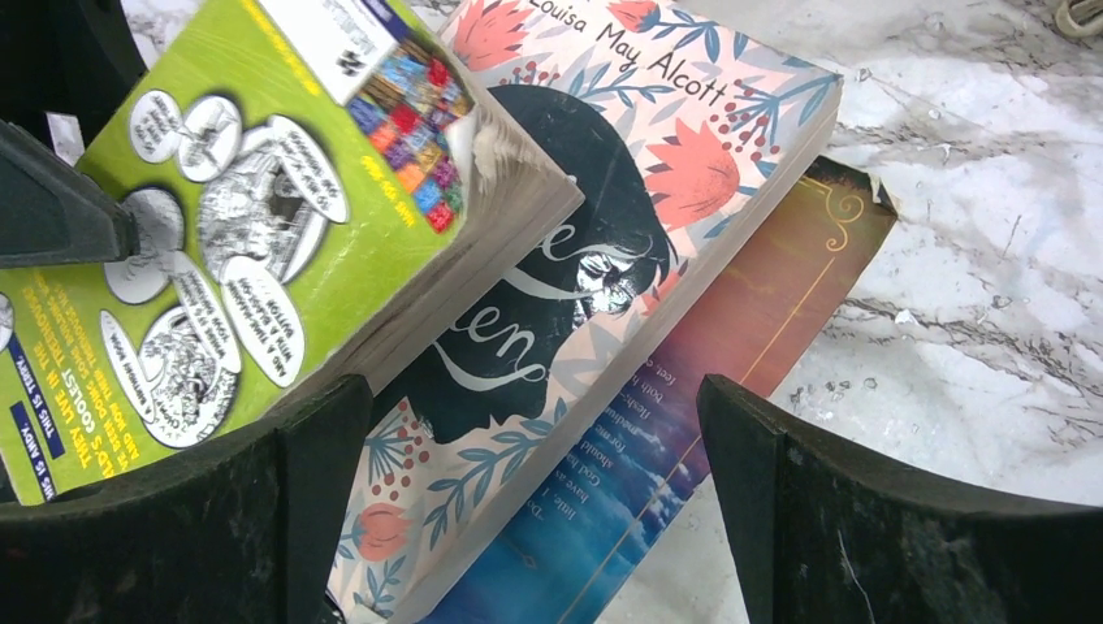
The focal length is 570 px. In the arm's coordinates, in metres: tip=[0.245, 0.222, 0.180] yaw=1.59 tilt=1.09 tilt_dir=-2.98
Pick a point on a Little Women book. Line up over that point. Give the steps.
Little Women book: pixel (671, 111)
Where the gripper would land: (533, 385)
Offset right in the picture: about 0.040 m
Offset up in the picture: about 0.074 m
Picture right, in the arm's axes = (cos(yaw), sin(yaw)) = (cos(1.59), sin(1.59)) = (-0.019, 1.000)
Picture up, in the arm's axes = (-sin(yaw), cos(yaw)) = (-1.000, -0.019)
Move = offset right * picture right + offset up * picture up = 0.040 * (-0.019, 1.000) + 0.074 * (-1.000, -0.019) = (-0.075, 0.039) m
Goal = tip + move = (0.245, 0.222) + (-0.075, 0.039) = (0.170, 0.261) m
Length of the move = sqrt((-0.075)^2 + 0.039^2) = 0.085 m
Lined up before moving (within 0.02 m)? 0.085 >= 0.02, so no
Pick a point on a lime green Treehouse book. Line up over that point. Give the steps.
Lime green Treehouse book: pixel (273, 159)
Where the gripper would land: (533, 385)
Offset right in the picture: about -0.066 m
Offset up in the picture: about 0.061 m
Picture right, in the arm's axes = (cos(yaw), sin(yaw)) = (cos(1.59), sin(1.59)) = (-0.019, 1.000)
Picture up, in the arm's axes = (-sin(yaw), cos(yaw)) = (-1.000, -0.019)
Move = offset right * picture right + offset up * picture up = -0.066 * (-0.019, 1.000) + 0.061 * (-1.000, -0.019) = (-0.060, -0.067) m
Goal = tip + move = (0.245, 0.222) + (-0.060, -0.067) = (0.185, 0.155) m
Length of the move = sqrt((-0.060)^2 + (-0.067)^2) = 0.090 m
Lined up before moving (within 0.02 m)? 0.090 >= 0.02, so no
